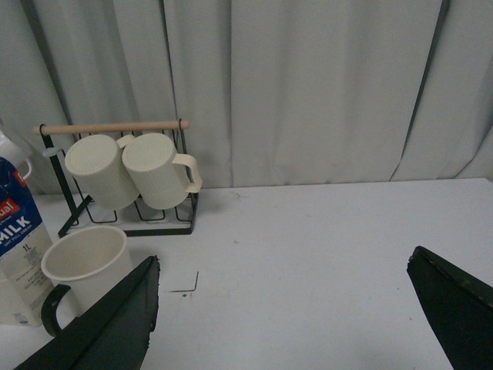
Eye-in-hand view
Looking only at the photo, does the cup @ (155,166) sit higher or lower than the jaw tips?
higher
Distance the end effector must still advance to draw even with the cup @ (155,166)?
0.300 meters
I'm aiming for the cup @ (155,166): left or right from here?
left
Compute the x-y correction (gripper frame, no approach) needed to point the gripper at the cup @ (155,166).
left 0.134 meters, down 0.113 meters
